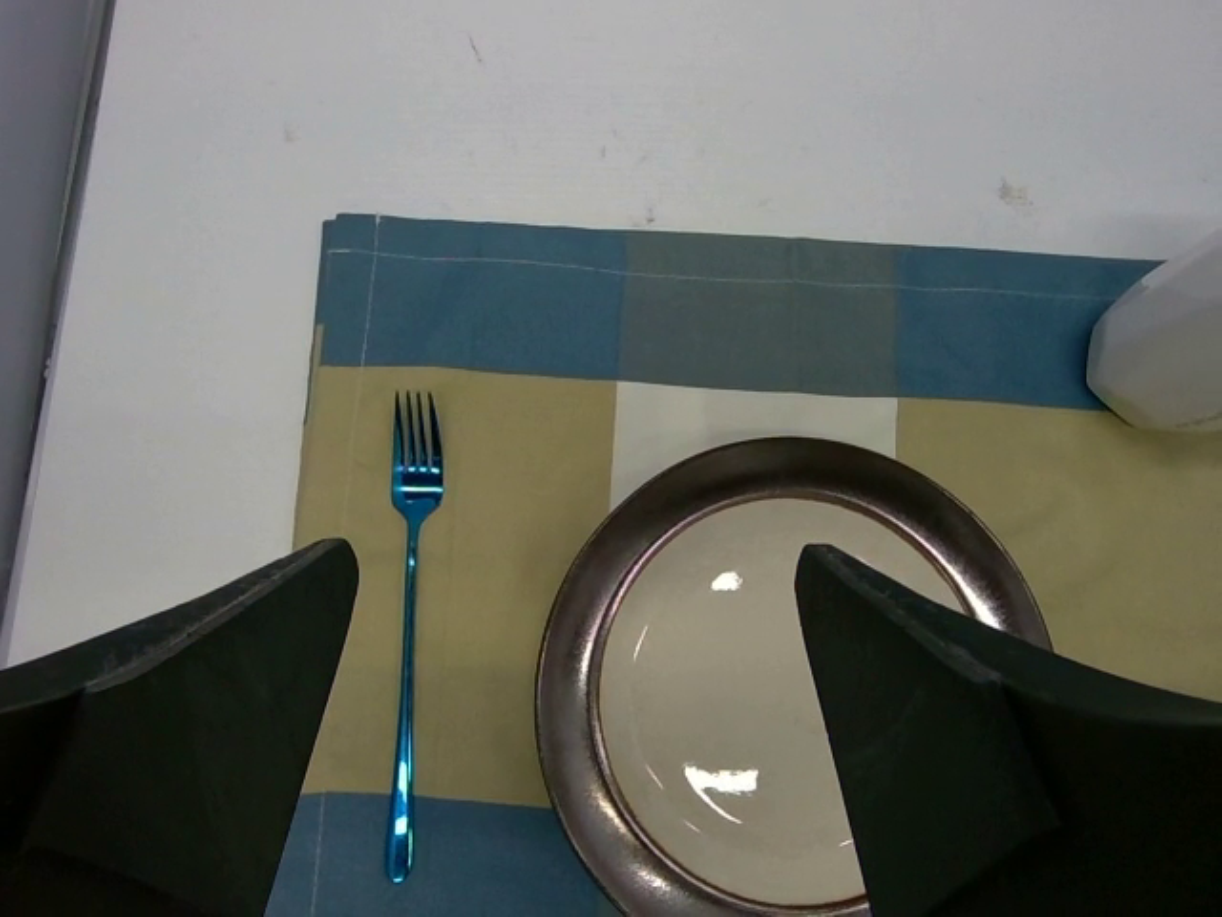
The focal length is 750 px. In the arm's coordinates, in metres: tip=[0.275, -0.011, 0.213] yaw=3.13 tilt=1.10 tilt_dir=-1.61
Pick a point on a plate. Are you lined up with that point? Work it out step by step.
Plate: pixel (684, 753)
Where the gripper would land, going straight down: (571, 596)
Offset right in the picture: about 0.049 m
Offset up in the picture: about -0.066 m
Picture right, in the arm's axes = (cos(yaw), sin(yaw)) = (cos(3.13), sin(3.13)) = (-1.000, 0.012)
Picture up, in the arm's axes = (-sin(yaw), cos(yaw)) = (-0.012, -1.000)
Move = offset right * picture right + offset up * picture up = 0.049 * (-1.000, 0.012) + (-0.066) * (-0.012, -1.000) = (-0.048, 0.067) m
New position = tip + move = (0.275, -0.011) + (-0.048, 0.067) = (0.227, 0.056) m
Length of the move = sqrt((-0.048)^2 + 0.067^2) = 0.082 m
Lined up (within 0.02 m)? 0.082 >= 0.02, so no
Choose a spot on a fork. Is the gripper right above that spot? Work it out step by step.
Fork: pixel (417, 486)
Where the gripper would land, going straight down: (571, 596)
Offset right in the picture: about -0.072 m
Offset up in the picture: about 0.051 m
Picture right, in the arm's axes = (cos(yaw), sin(yaw)) = (cos(3.13), sin(3.13)) = (-1.000, 0.012)
Picture up, in the arm's axes = (-sin(yaw), cos(yaw)) = (-0.012, -1.000)
Move = offset right * picture right + offset up * picture up = -0.072 * (-1.000, 0.012) + 0.051 * (-0.012, -1.000) = (0.071, -0.052) m
New position = tip + move = (0.275, -0.011) + (0.071, -0.052) = (0.346, -0.063) m
Length of the move = sqrt(0.071^2 + (-0.052)^2) = 0.088 m
Lined up (within 0.02 m)? 0.088 >= 0.02, so no
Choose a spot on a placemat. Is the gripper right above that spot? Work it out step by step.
Placemat: pixel (587, 358)
Where the gripper would land, going straight down: (571, 596)
Offset right in the picture: about 0.007 m
Offset up in the picture: about 0.115 m
Picture right, in the arm's axes = (cos(yaw), sin(yaw)) = (cos(3.13), sin(3.13)) = (-1.000, 0.012)
Picture up, in the arm's axes = (-sin(yaw), cos(yaw)) = (-0.012, -1.000)
Move = offset right * picture right + offset up * picture up = 0.007 * (-1.000, 0.012) + 0.115 * (-0.012, -1.000) = (-0.008, -0.115) m
New position = tip + move = (0.275, -0.011) + (-0.008, -0.115) = (0.267, -0.126) m
Length of the move = sqrt((-0.008)^2 + (-0.115)^2) = 0.115 m
Lined up (within 0.02 m)? 0.115 >= 0.02, so no
